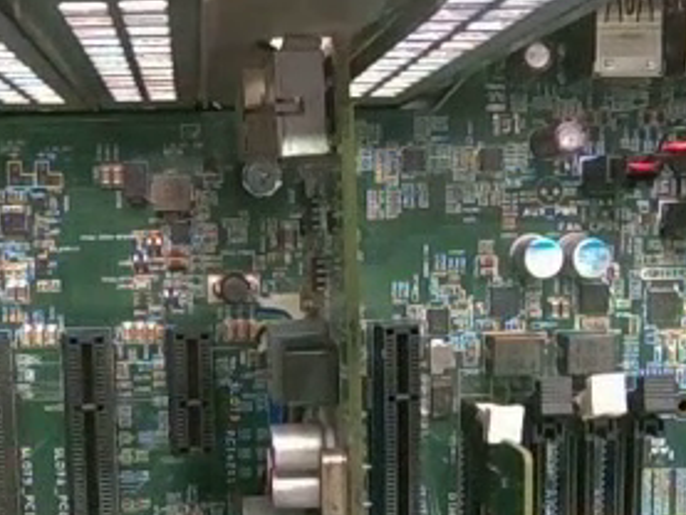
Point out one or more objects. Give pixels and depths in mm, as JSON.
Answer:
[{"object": "motherboard", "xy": [73, 285], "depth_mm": 191}]

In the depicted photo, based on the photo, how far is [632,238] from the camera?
8.19 inches

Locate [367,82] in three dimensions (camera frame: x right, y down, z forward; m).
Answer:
(0.004, -0.029, 0.165)

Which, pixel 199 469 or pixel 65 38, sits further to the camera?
pixel 199 469

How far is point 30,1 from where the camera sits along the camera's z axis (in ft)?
0.317

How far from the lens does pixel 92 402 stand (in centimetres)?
18.7

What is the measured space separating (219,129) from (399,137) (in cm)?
3.6

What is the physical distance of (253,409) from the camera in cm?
19.7

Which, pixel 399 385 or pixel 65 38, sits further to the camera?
pixel 399 385

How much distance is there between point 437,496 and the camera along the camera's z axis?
203 mm

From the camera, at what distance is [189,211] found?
0.194m

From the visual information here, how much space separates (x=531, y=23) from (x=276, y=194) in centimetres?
8.5

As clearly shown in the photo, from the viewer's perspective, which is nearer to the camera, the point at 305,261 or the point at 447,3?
the point at 447,3

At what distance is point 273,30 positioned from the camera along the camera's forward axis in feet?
0.392

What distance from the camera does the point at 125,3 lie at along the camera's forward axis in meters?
0.101

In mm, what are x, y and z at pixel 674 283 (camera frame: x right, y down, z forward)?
(68, 6, 210)

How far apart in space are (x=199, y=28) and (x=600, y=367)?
0.122 m
